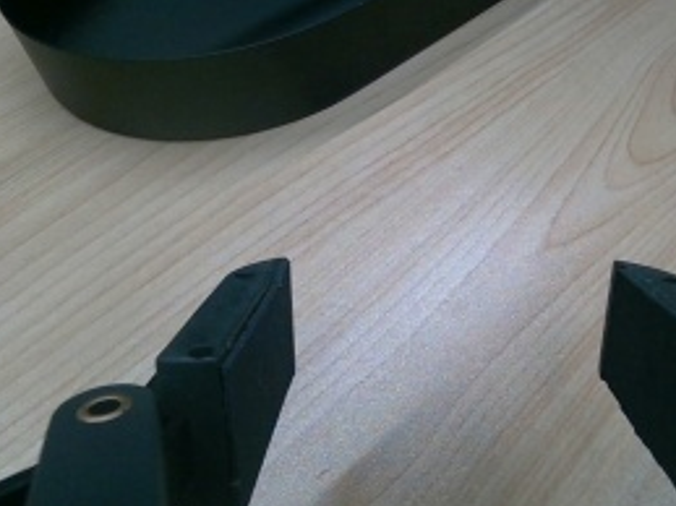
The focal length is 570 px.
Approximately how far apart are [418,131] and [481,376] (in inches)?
3.58

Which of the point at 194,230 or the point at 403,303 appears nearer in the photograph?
the point at 403,303

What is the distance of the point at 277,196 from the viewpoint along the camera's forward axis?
176mm

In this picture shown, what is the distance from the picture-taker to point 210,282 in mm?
159

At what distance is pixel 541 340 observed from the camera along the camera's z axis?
134mm

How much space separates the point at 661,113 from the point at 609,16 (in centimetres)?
6.2

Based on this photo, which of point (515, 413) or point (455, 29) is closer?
point (515, 413)

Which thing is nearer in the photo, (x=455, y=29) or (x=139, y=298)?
(x=139, y=298)

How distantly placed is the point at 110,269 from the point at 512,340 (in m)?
0.112

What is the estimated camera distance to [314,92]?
19.4 cm

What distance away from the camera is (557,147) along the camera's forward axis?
0.576 ft

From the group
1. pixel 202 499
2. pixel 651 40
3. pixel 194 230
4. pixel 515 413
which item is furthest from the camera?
pixel 651 40

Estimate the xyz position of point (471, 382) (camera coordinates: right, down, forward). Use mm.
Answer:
(31, 30, 130)

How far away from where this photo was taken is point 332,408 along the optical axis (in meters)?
0.131

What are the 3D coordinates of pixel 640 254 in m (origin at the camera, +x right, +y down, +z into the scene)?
(0.082, 0.000, 0.146)

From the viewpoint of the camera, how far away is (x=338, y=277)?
0.154 metres

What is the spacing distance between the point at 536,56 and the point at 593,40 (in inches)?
0.99

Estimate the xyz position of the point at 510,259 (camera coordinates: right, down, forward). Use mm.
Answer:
(47, 2, 151)

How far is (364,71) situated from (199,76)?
0.058m

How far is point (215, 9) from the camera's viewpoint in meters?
0.250

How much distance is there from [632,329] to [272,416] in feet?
0.191

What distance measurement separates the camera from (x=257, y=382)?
81 millimetres

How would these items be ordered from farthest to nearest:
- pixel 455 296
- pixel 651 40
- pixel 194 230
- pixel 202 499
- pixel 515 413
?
pixel 651 40, pixel 194 230, pixel 455 296, pixel 515 413, pixel 202 499
